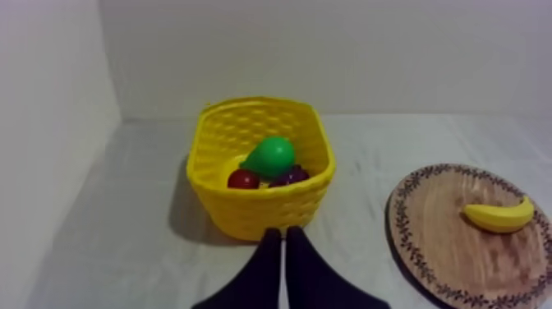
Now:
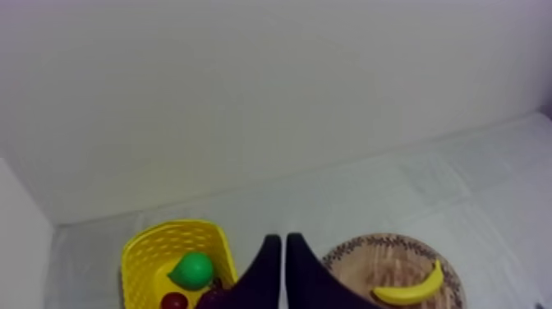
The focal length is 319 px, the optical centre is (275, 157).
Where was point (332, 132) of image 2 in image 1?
[421, 69]
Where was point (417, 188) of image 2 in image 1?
[501, 144]
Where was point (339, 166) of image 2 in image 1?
[425, 113]
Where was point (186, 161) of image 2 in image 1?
[279, 64]
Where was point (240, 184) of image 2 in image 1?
[327, 105]
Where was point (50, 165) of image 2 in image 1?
[143, 45]
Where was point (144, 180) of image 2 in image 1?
[233, 78]
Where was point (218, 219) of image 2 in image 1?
hidden
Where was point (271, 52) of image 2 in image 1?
out of view
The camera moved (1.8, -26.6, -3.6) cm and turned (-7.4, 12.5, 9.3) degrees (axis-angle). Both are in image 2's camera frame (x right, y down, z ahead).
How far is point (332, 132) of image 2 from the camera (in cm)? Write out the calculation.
Same point in image 1: (421, 69)
Lens distortion: too large to triangulate
Depth ≈ 69.5 cm
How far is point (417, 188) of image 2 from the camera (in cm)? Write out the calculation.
Same point in image 1: (501, 144)
Lens distortion: too large to triangulate
Depth ≈ 72.8 cm
